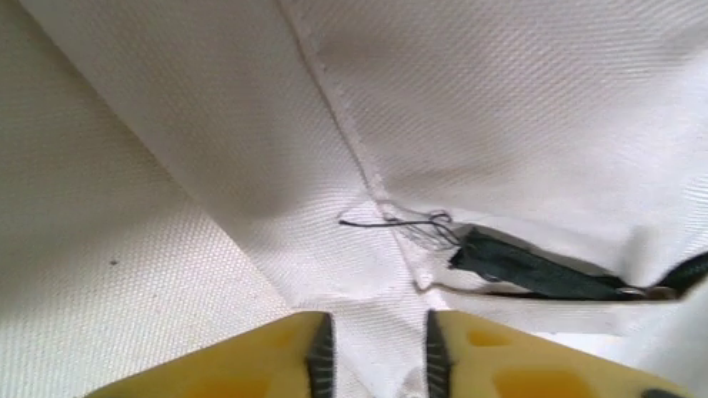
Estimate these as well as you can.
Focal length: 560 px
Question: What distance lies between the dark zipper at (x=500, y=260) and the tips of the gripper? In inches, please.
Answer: 1.8

